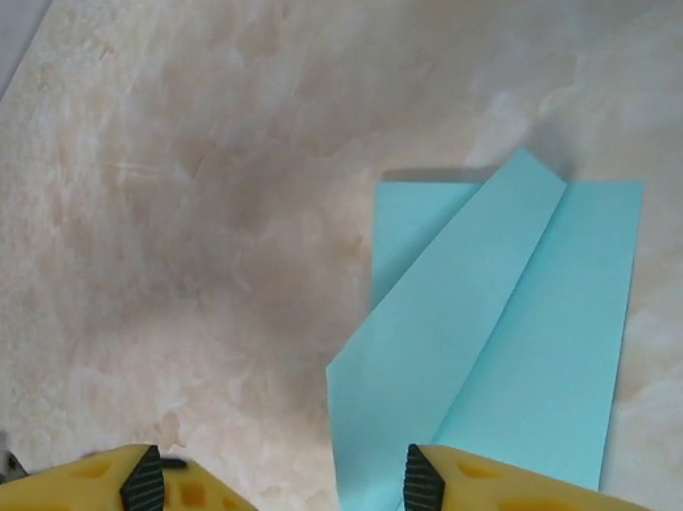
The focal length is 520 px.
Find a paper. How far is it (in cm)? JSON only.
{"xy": [485, 350], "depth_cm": 19.6}
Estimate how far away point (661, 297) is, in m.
0.154
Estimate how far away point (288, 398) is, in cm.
28.0
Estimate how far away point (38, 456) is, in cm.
61.6
